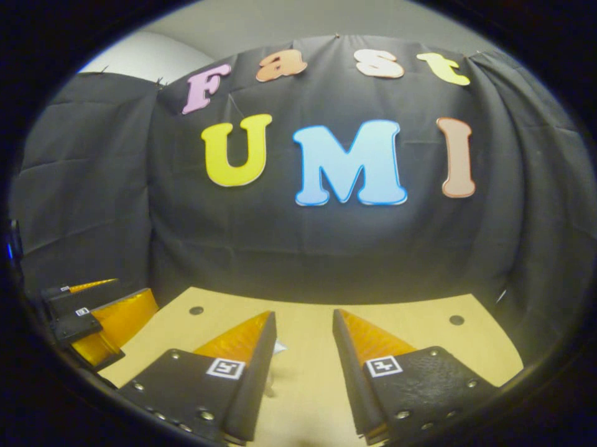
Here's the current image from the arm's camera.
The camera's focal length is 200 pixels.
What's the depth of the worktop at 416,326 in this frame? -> 48.2 centimeters.
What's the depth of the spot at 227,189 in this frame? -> 72.6 centimeters.
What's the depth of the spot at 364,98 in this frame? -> 52.7 centimeters.
